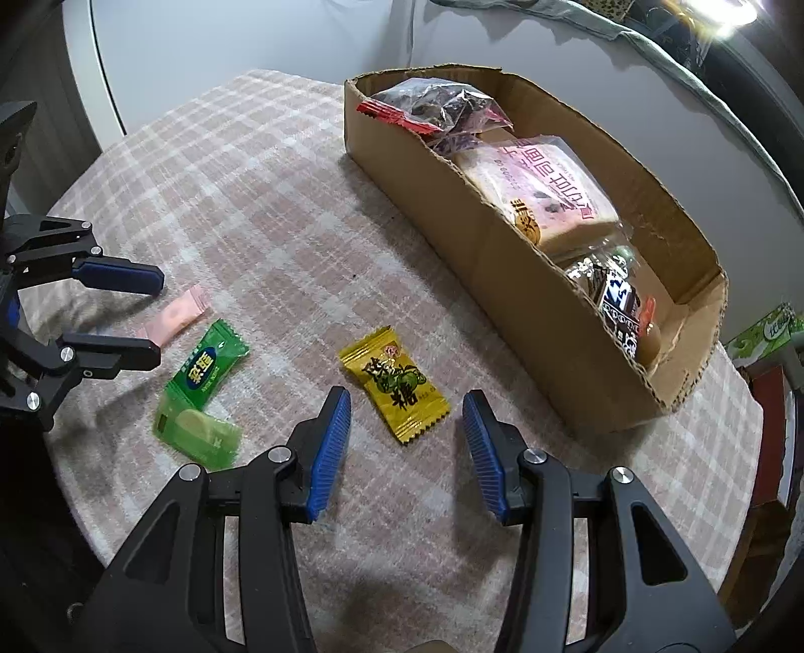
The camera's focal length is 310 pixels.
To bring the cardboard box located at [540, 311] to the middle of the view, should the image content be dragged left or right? Left.
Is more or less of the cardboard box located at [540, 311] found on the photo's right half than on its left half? More.
